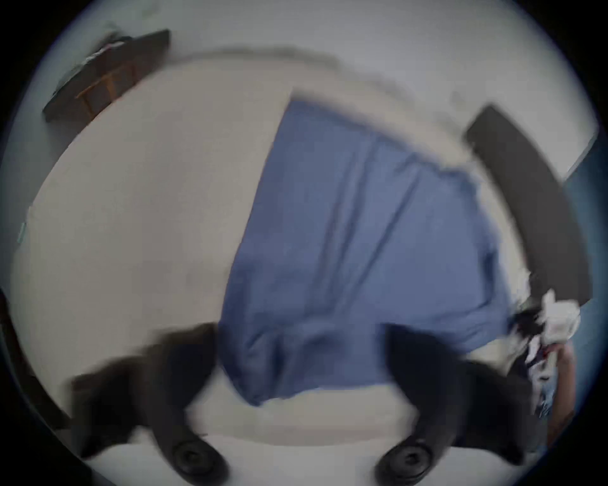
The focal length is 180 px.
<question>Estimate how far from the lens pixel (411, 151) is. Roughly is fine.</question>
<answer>15 inches.</answer>
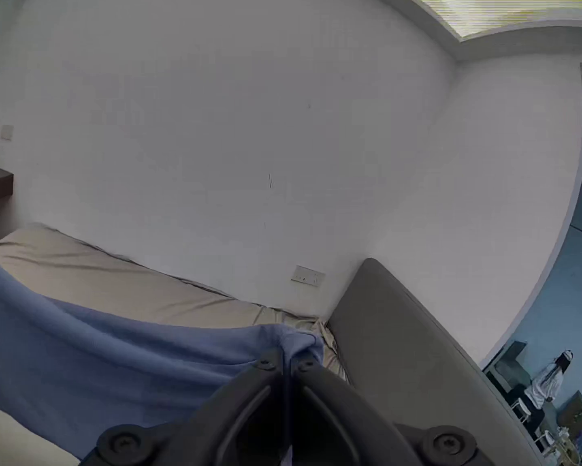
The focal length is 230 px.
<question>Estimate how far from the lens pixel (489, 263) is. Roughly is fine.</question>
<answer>24 inches.</answer>
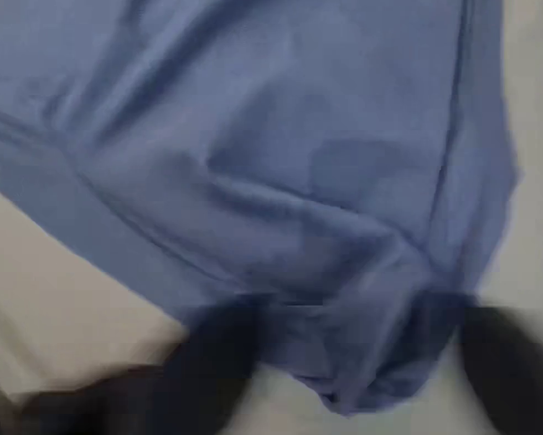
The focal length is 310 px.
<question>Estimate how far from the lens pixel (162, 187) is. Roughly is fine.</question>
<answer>6 inches.</answer>
